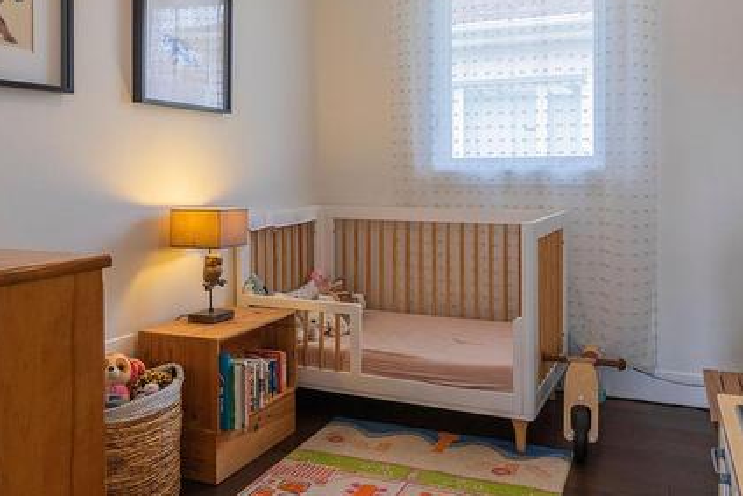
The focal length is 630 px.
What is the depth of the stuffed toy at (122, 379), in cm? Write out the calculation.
Opposite edges: (117, 352), (117, 405)
Real size ~ 17.3 cm
Size in pixels = 405 - 352 = 53 px
Distance = focal length * real size / size in pixels = 630 * 17.3 / 53 = 205.6 cm
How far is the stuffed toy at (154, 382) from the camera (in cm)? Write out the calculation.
Opposite edges: (133, 388), (175, 371)
Real size ~ 15.7 cm
Size in pixels = sqrt((175 - 133)**2 + (388 - 371)**2) = 45 px
Distance = focal length * real size / size in pixels = 630 * 15.7 / 45 = 219.8 cm
